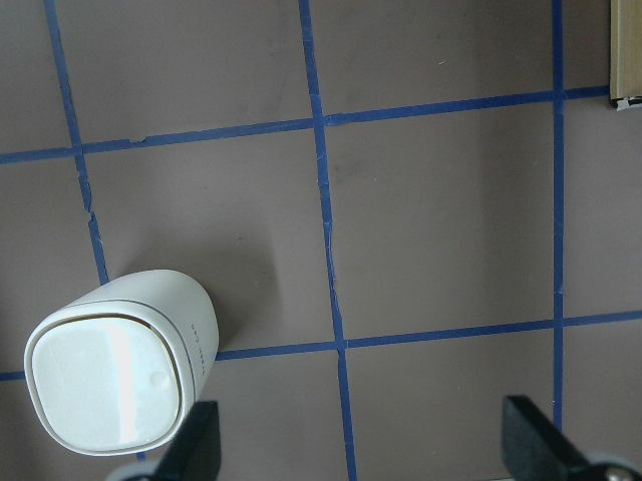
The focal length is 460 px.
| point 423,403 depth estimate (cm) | 52.3 |
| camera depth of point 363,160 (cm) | 46.6 |
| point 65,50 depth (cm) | 44.3 |
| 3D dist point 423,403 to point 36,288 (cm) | 44.2 |
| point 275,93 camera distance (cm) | 45.2 |
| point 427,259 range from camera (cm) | 48.8 |
